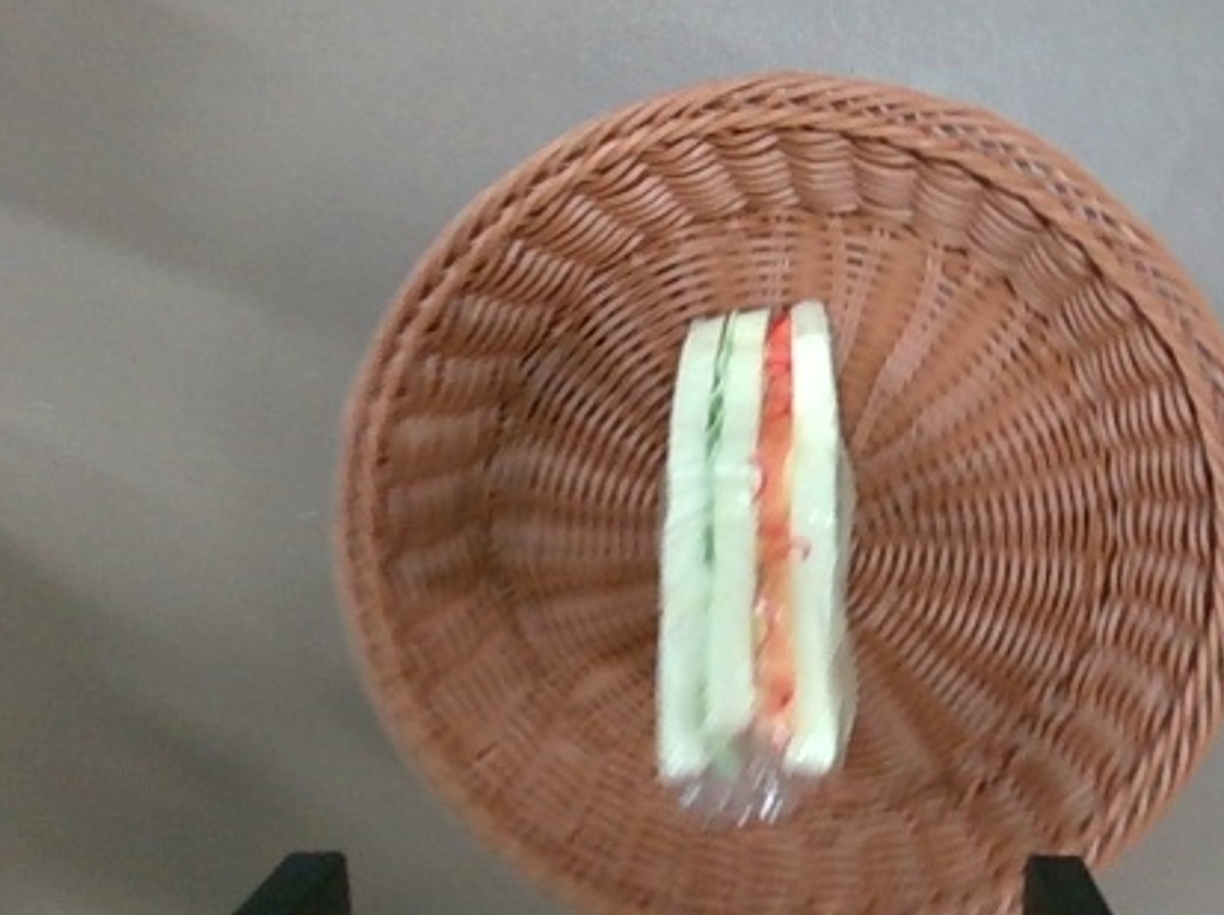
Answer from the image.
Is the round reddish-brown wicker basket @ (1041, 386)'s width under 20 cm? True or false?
False.

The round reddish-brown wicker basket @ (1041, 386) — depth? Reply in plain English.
The depth is 38.4 cm.

